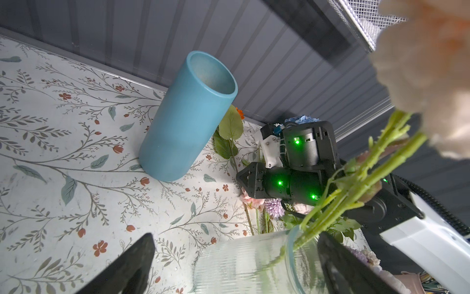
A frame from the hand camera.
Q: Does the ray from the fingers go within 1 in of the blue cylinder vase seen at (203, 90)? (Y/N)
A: N
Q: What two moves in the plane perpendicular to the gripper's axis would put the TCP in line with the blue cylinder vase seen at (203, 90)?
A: You'd move 3 cm to the left and 6 cm up.
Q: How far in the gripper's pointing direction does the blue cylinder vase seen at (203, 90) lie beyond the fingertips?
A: That'd be 13 cm.
